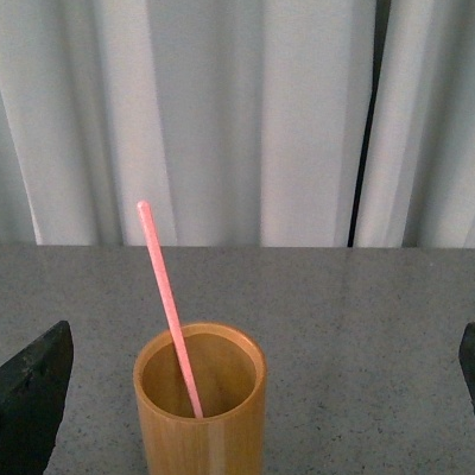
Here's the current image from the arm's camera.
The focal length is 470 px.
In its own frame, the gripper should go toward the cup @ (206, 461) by 15 mm to the left and 182 mm down.
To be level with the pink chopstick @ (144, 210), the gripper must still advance 195 mm.
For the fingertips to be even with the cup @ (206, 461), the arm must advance 92 mm.
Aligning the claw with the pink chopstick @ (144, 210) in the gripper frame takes 56 mm to the left and 73 mm down.
